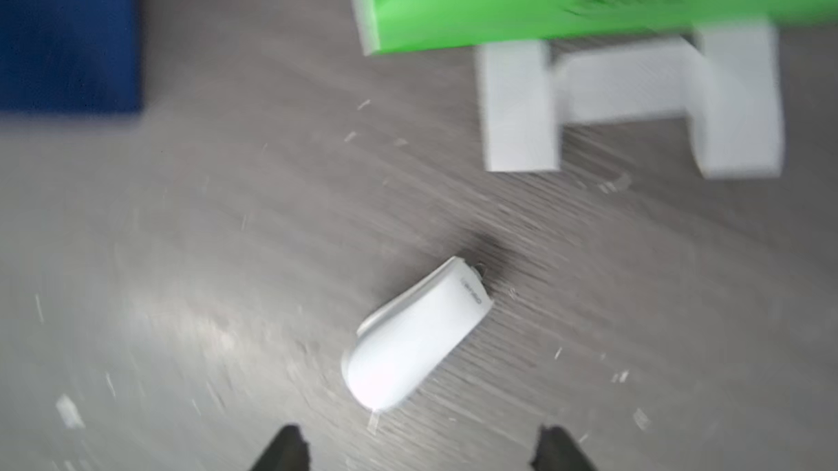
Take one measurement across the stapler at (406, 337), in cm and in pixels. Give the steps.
True size ≈ 6.1 cm
Edge pixels: (351, 393), (475, 269)
Size in the image = sqrt((475 - 351)^2 + (393 - 269)^2) = 175 px
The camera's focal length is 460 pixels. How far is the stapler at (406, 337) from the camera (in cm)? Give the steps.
Depth = focal length * true size / size in the image = 460 * 6.1 / 175 = 16.0 cm
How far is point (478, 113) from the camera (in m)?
0.188
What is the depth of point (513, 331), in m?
0.192
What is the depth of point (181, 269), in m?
0.210
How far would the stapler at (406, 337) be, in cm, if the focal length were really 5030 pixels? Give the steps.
Depth = focal length * true size / size in the image = 5030 * 6.1 / 175 = 175.3 cm
